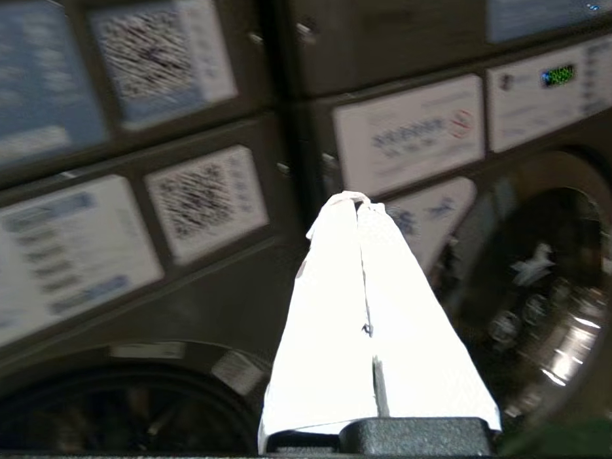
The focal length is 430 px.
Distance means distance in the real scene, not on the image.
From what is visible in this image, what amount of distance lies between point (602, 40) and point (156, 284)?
27.48 inches

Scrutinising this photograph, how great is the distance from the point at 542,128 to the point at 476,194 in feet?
0.471

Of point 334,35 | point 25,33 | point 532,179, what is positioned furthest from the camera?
point 532,179

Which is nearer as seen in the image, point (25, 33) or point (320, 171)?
point (25, 33)

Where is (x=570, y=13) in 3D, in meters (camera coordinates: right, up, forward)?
(0.356, 0.291, 0.568)

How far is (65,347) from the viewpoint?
0.387 meters

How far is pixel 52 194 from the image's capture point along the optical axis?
35.2 cm

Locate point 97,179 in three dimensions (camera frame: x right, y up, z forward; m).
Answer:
(-0.177, 0.042, 0.367)

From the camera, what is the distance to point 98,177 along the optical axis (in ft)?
1.206

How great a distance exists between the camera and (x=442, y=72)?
493 millimetres

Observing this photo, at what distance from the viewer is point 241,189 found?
447 mm

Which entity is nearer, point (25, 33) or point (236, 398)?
point (25, 33)

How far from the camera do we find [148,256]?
407 mm

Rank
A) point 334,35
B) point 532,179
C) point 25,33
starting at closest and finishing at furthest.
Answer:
1. point 25,33
2. point 334,35
3. point 532,179

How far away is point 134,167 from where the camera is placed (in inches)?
15.07

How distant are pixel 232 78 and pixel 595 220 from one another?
694mm

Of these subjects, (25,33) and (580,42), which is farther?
(580,42)

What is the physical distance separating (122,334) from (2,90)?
228mm

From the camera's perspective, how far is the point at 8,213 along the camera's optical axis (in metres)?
0.339

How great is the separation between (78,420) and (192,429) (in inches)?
5.61

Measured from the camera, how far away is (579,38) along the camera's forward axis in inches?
23.19

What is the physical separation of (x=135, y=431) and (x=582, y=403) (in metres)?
0.860

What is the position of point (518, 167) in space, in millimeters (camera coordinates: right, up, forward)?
(300, 87, 597)
